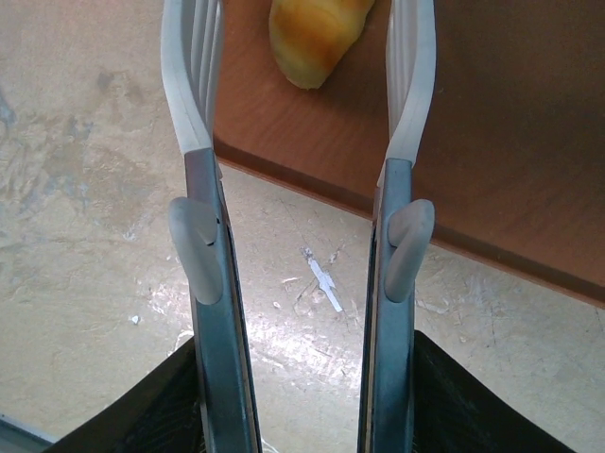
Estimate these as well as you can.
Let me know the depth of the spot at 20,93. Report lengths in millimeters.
It's roughly 207 millimeters from the lens.
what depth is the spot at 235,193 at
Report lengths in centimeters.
Approximately 19.6 centimeters.
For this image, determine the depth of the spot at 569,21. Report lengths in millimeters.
The camera is 166 millimeters from the spot at 569,21.
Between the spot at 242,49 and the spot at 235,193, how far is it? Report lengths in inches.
approx 2.9 inches
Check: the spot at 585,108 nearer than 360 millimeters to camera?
Yes
